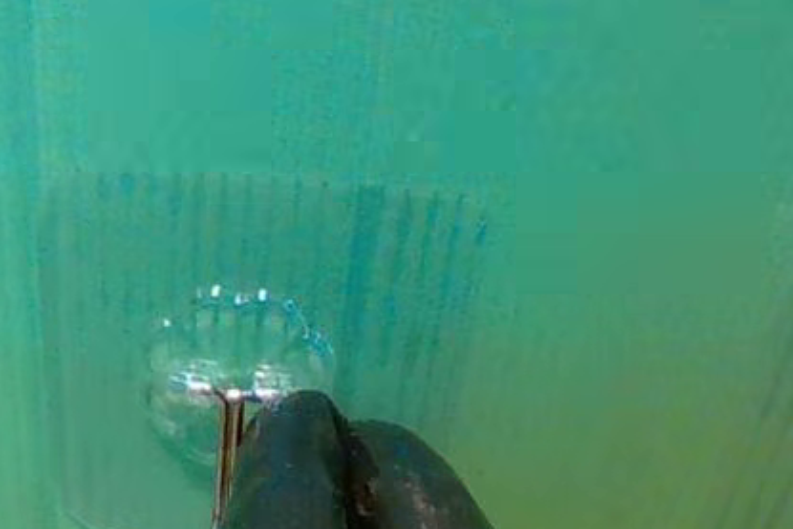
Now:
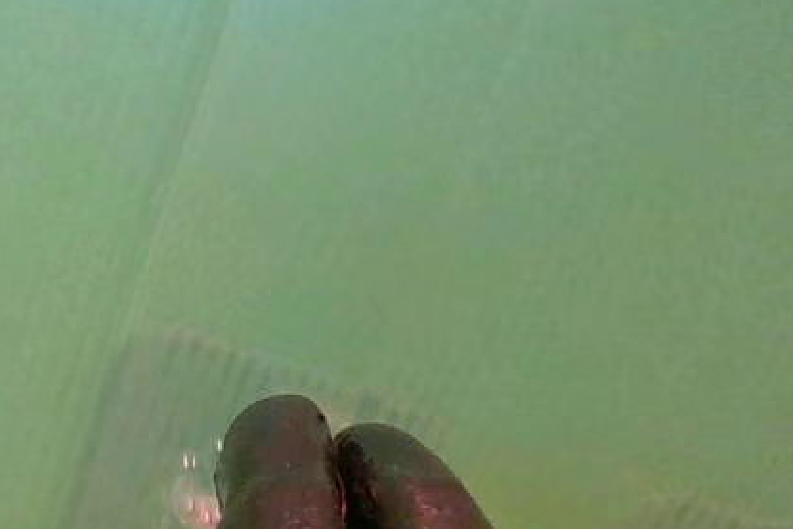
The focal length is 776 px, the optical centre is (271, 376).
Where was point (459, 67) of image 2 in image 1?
out of view
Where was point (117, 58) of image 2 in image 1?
out of view
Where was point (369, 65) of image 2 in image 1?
out of view
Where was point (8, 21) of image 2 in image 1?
out of view
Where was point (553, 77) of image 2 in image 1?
out of view
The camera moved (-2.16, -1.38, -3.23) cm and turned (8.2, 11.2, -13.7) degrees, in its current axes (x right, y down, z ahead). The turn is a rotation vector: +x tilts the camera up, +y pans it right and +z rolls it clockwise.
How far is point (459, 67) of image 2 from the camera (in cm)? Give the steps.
In image 1: out of view, so can't triangulate
Estimated depth ≈ 12.4 cm
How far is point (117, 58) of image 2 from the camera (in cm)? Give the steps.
In image 1: out of view, so can't triangulate
Estimated depth ≈ 12.5 cm
